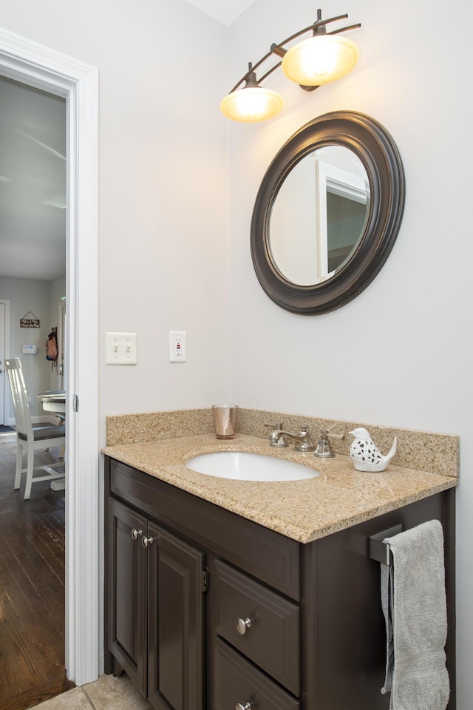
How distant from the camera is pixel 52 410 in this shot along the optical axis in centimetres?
369

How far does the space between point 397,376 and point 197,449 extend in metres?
0.70

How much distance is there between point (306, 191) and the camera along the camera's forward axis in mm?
1556

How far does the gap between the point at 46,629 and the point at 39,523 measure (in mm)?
1297

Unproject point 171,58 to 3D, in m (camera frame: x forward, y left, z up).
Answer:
(1.78, 0.27, 1.23)

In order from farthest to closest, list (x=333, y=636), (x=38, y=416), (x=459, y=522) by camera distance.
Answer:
1. (x=38, y=416)
2. (x=459, y=522)
3. (x=333, y=636)

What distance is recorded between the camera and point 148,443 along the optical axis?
1618 mm

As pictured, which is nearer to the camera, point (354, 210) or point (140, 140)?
point (354, 210)

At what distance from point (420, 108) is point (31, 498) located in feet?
12.2

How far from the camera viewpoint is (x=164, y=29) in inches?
69.1

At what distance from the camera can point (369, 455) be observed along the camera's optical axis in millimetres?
1163

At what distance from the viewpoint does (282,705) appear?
2.68ft

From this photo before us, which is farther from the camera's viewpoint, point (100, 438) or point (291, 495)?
point (100, 438)

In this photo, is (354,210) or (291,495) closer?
(291,495)

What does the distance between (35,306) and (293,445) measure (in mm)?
7416

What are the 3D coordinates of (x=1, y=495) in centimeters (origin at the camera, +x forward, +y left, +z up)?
(361, 198, -118)

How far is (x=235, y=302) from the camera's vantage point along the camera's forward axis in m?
1.92

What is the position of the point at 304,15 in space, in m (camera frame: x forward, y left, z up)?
(1.57, -0.25, 1.24)

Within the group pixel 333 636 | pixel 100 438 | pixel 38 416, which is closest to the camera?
pixel 333 636

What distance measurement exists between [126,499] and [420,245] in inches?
47.5

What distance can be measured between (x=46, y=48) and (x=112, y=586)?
6.10 ft

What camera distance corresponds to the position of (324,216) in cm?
149

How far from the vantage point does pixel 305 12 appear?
156 centimetres
